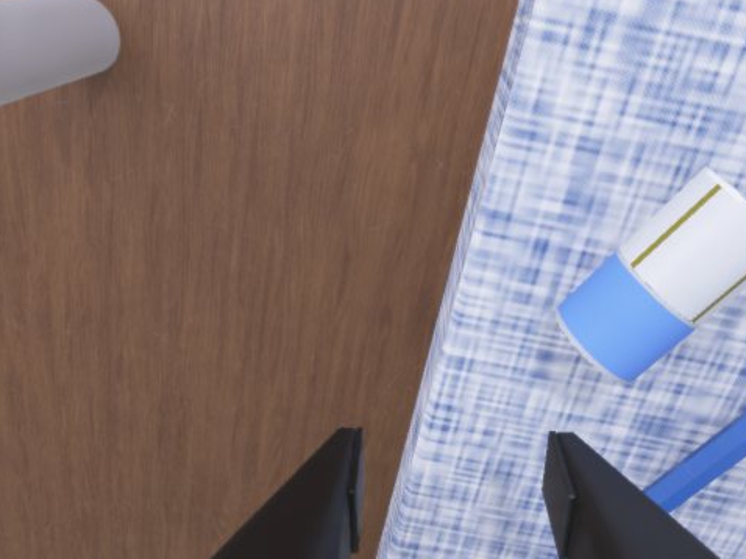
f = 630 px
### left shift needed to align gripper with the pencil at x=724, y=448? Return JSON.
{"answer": false}

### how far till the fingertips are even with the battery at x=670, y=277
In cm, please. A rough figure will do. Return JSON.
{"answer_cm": 2}

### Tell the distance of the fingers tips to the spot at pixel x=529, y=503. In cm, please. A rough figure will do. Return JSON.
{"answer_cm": 8}

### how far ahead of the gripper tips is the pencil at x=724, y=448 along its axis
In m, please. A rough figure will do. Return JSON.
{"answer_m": 0.04}

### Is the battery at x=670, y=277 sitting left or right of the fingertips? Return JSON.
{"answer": "right"}

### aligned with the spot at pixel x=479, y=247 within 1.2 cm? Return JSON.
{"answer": false}

